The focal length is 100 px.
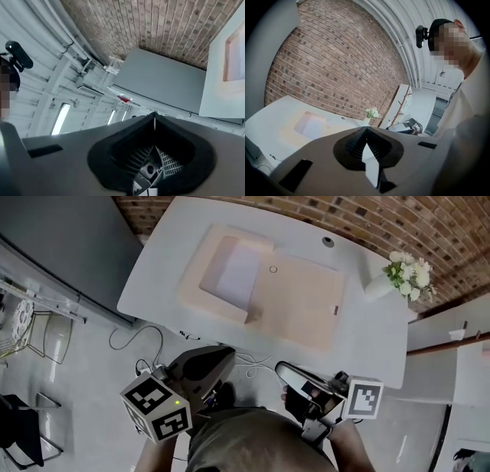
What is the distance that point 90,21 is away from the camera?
3.551 feet

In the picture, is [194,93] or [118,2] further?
[194,93]

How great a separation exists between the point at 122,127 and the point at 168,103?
2.945ft

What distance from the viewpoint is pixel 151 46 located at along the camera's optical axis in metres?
1.01

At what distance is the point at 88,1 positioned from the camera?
76.8 centimetres

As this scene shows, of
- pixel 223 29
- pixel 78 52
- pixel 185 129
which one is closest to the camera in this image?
pixel 185 129

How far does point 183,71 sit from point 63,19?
1730 millimetres

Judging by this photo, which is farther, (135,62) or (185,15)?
(135,62)

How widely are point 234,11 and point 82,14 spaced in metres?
1.47

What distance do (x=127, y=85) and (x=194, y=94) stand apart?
2.143 ft

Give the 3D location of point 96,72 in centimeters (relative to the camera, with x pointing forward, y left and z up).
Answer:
(251.7, 62.0, 58.6)

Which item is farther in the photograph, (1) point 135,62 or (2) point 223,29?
(1) point 135,62

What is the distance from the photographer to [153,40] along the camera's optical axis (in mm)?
893

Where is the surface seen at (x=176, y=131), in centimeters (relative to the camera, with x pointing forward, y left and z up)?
(7.8, -4.1, -2.9)

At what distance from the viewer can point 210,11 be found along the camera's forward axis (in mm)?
322

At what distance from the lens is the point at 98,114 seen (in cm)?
423.5

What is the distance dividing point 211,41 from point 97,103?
3.62 m

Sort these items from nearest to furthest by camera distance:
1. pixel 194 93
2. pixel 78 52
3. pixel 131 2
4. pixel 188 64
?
pixel 131 2
pixel 194 93
pixel 188 64
pixel 78 52

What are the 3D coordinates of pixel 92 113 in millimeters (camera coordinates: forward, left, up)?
(3763, 996, -531)

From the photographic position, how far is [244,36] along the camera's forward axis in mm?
187

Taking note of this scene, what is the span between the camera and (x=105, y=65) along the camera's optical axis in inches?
105.29

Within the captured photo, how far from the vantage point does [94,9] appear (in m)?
0.85

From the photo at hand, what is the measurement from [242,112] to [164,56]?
1024 millimetres
